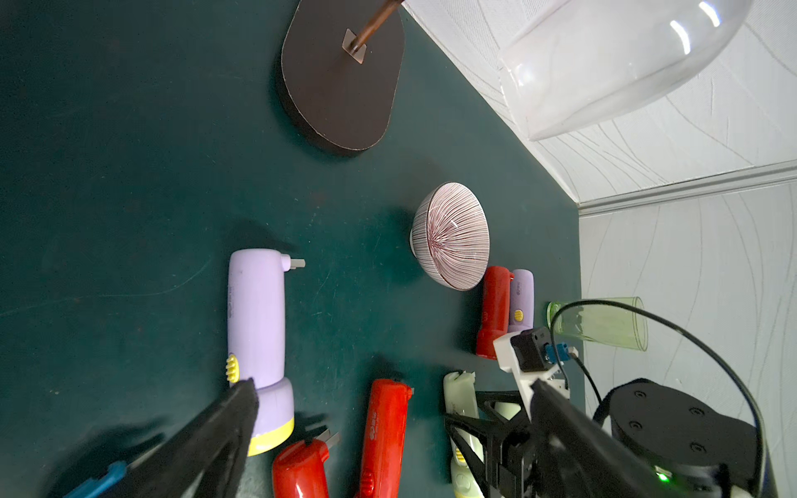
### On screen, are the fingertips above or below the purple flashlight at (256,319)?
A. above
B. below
B

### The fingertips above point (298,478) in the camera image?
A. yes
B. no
A

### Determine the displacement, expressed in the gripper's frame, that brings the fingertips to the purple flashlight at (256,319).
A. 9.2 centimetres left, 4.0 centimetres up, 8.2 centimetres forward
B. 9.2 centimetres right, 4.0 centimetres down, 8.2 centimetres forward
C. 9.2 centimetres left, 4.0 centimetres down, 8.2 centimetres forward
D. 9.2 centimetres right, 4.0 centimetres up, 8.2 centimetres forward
C

